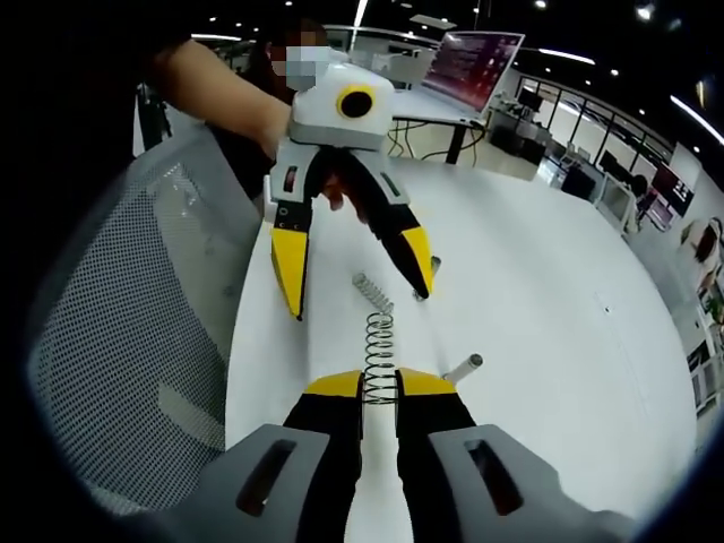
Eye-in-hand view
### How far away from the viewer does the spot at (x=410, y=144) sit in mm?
That's 2936 mm.

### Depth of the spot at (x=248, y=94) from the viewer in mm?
183 mm from the camera.

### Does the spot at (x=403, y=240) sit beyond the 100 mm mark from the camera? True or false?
true

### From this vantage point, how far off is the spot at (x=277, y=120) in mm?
Estimated at 186 mm.

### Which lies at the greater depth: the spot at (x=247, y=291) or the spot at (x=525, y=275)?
I'd go with the spot at (x=525, y=275).

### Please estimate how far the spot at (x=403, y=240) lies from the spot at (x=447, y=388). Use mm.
Close to 102 mm.

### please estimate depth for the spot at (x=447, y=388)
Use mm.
It's 84 mm away.

